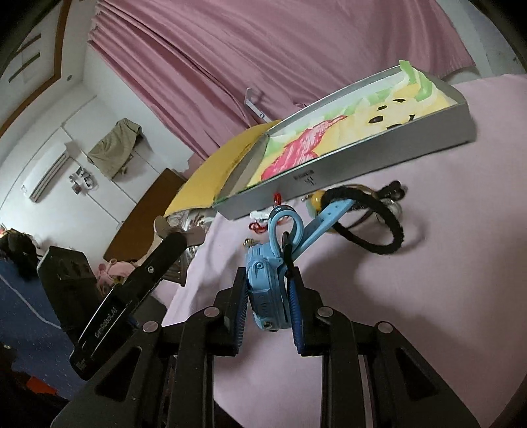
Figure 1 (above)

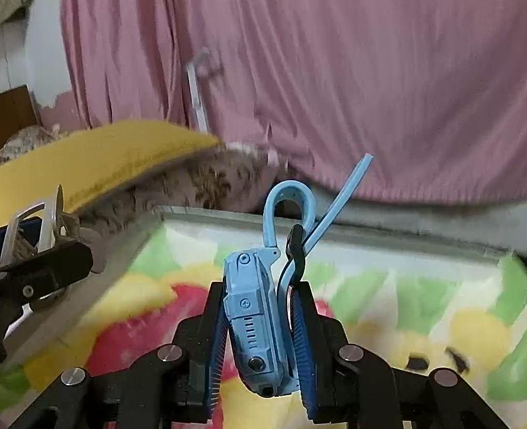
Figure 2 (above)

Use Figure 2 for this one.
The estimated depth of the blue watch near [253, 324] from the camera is 3.7 inches.
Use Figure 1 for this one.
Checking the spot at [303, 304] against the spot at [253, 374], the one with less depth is the spot at [303, 304].
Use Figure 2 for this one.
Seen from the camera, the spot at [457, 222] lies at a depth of 45.0 inches.
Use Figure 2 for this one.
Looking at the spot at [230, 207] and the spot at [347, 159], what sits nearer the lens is the spot at [230, 207].
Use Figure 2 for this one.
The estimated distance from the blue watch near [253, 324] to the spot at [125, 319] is 7.2 inches.
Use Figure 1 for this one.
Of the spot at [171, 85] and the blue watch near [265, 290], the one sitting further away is the spot at [171, 85].
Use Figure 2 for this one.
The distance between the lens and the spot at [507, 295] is 7.7 inches.
